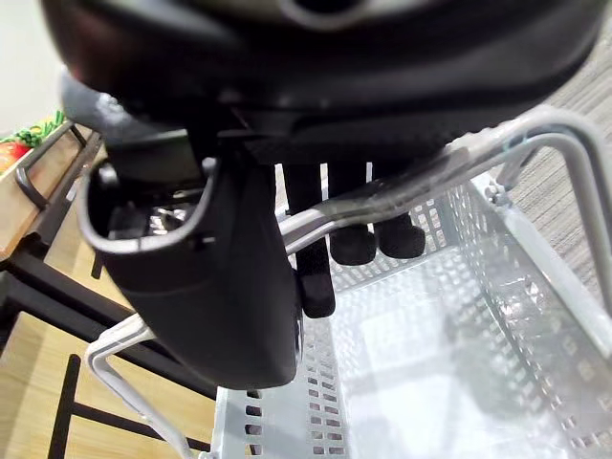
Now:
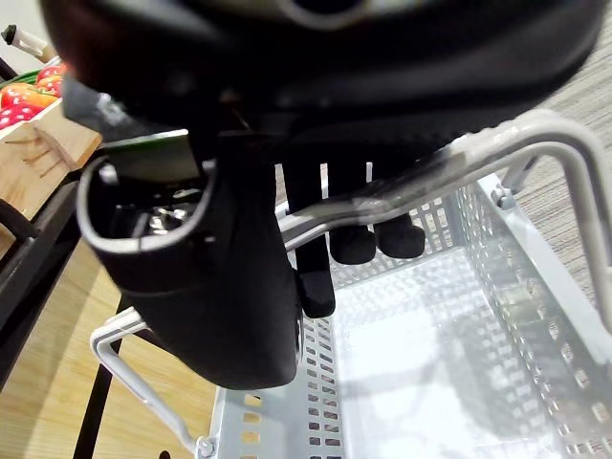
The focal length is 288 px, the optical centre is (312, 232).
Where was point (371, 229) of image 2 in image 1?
on the gripper
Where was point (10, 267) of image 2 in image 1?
out of view
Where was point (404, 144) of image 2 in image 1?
on the gripper
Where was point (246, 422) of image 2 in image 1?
out of view
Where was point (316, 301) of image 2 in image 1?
on the gripper
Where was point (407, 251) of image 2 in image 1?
on the gripper
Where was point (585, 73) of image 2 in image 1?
hidden
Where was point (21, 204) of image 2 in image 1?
out of view
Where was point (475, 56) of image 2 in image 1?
on the gripper
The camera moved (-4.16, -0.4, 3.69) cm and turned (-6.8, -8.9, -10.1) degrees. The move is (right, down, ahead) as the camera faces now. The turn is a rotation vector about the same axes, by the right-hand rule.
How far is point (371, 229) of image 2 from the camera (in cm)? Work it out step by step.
In image 1: it moves with the camera, so can't triangulate
Depth: about 11.4 cm
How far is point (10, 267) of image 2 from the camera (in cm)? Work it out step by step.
In image 1: out of view, so can't triangulate
Depth: about 25.7 cm
